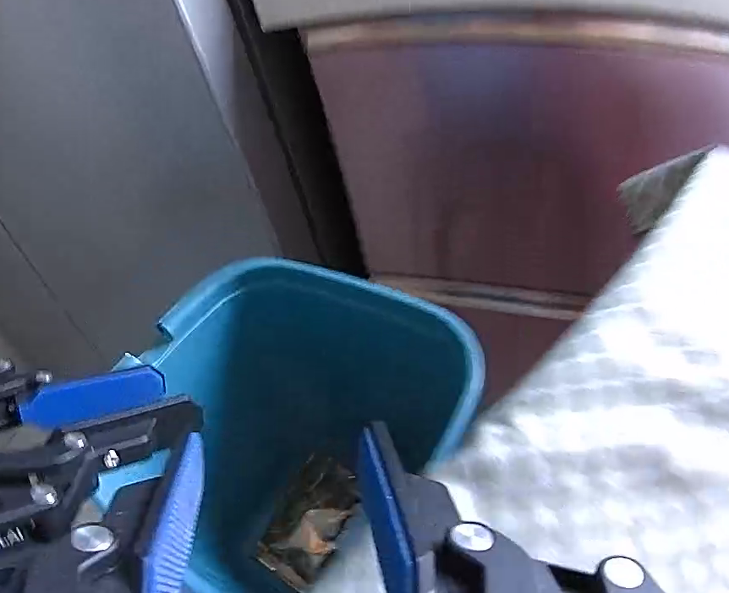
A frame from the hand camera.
Q1. The point at (x=68, y=453) from the point at (x=664, y=493), distance (inches)?
A1. Approximately 7.4 inches

Q2. What's the range from the camera to the point at (x=645, y=67) (inches)?
A2. Approximately 14.3 inches

Q3. Of the two, the point at (x=607, y=93) and the point at (x=68, y=453), which is closest to the camera?
A3. The point at (x=68, y=453)

